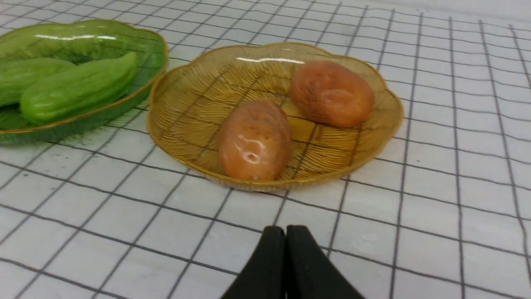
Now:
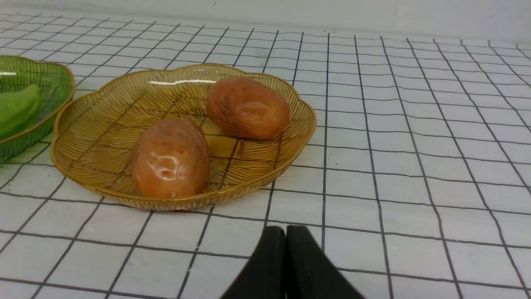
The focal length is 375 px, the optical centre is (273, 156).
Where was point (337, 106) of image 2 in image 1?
[423, 97]
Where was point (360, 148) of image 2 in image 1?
[445, 146]
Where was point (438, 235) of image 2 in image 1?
[521, 250]
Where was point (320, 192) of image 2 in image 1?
[397, 190]
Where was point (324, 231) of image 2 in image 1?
[398, 231]
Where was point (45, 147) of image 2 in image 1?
[138, 112]
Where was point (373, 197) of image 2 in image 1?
[454, 202]
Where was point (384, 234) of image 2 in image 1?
[462, 242]
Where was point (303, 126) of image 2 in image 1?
[388, 118]
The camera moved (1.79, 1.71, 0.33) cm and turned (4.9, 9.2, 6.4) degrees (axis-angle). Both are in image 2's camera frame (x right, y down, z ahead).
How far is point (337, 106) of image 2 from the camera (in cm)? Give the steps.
In image 1: (423, 97)
Lens distortion: small
Corrected for the turn = (423, 97) rotated by (-4.9, -9.2, -6.4) degrees = (350, 119)
Shift in x = 350 − 337 = 13 px
Pixels from centre = 350 − 273 = 77 px
Depth = (focal length × move right − pixels from centre × move ahead) ÷ shift = (375 × 1.79 − 77 × 0.33) ÷ 13 = (671.25 − 25.41) ÷ 13 = 645.84 ÷ 13 = 49.7 cm
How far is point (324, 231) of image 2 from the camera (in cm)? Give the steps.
In image 1: (398, 231)
Lens distortion: small
Corrected for the turn = (398, 231) rotated by (-4.9, -9.2, -6.4) degrees = (345, 250)
Shift in x = 345 − 324 = 21 px
Pixels from centre = 345 − 273 = 72 px
Depth = (focal length × move right − pixels from centre × move ahead) ÷ shift = (375 × 1.79 − 72 × 0.33) ÷ 21 = (671.25 − 23.76) ÷ 21 = 647.49 ÷ 21 = 30.8 cm
